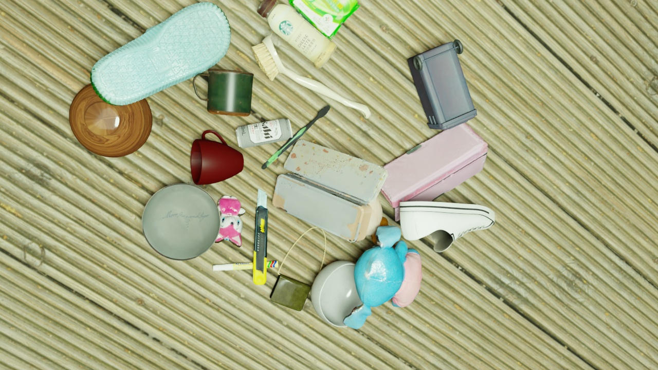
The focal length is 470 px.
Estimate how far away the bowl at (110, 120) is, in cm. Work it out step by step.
Endpoints: (68, 119), (152, 119)
Actual span ≈ 15.4 cm
Apparent span = 152 - 68 = 84 px
Depth = focal length * actual span / apparent span = 470 * 15.4 / 84 = 86.2 cm
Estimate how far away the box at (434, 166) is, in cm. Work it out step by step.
Endpoints: (383, 195), (482, 138)
Actual span ≈ 24.3 cm
Apparent span = sqrt((482 - 383)^2 + (195 - 138)^2) = 114 px
Depth = focal length * actual span / apparent span = 470 * 24.3 / 114 = 100.2 cm
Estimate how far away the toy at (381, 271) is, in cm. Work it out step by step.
Endpoints: (380, 226), (359, 328)
Actual span ≈ 21.3 cm
Apparent span = sqrt((380 - 359)^2 + (328 - 226)^2) = 104 px
Depth = focal length * actual span / apparent span = 470 * 21.3 / 104 = 96.3 cm
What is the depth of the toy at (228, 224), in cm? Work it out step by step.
Endpoints: (233, 196), (228, 240)
Actual span ≈ 9.0 cm
Apparent span = sqrt((233 - 228)^2 + (240 - 196)^2) = 44 px
Depth = focal length * actual span / apparent span = 470 * 9.0 / 44 = 96.1 cm
